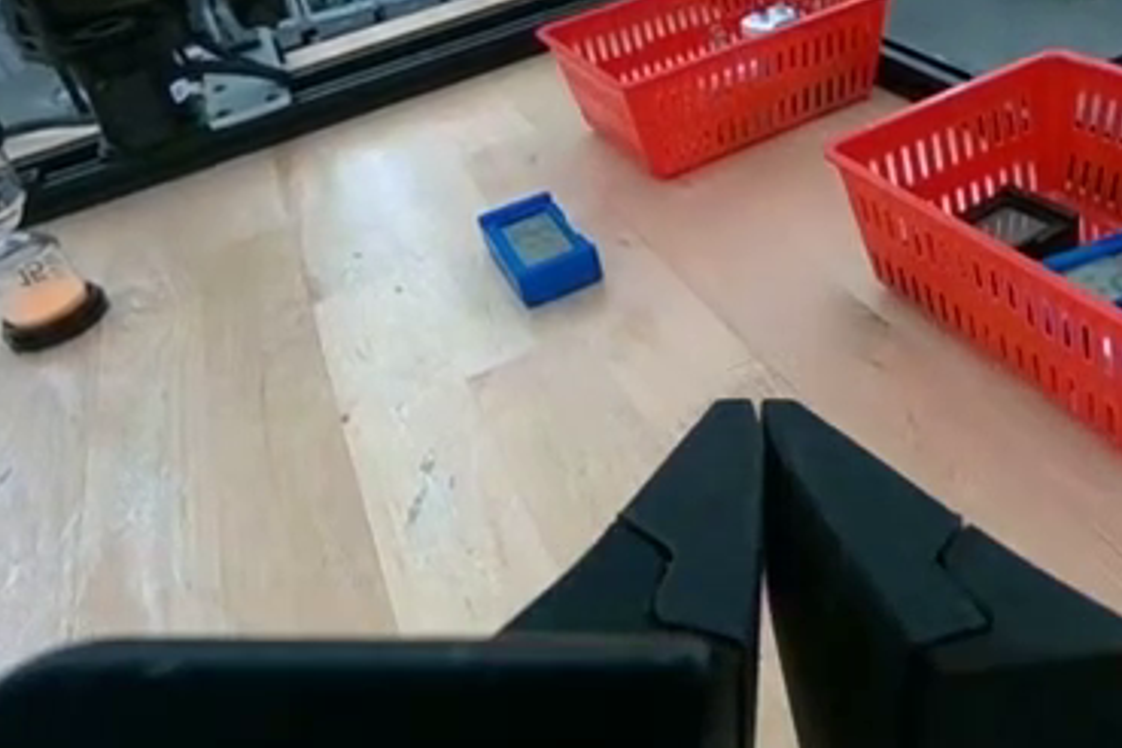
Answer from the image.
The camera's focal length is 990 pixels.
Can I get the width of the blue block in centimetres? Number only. 3.9
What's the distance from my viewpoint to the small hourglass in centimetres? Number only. 44.0
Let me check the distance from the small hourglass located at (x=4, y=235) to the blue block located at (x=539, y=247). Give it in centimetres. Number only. 24.6
